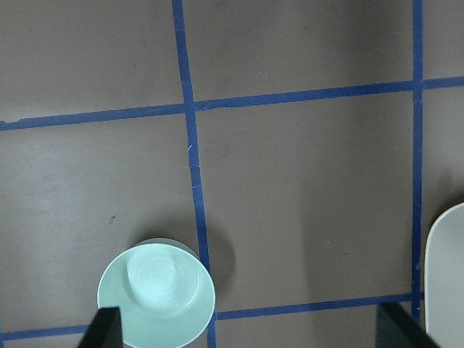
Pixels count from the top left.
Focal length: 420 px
What's the left-right separation from the fingertips to the mint-green bowl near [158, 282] in centimeters?

7.8 centimeters left

how far ahead along the gripper direction is the mint-green bowl
[centimeters]

29.9 centimeters

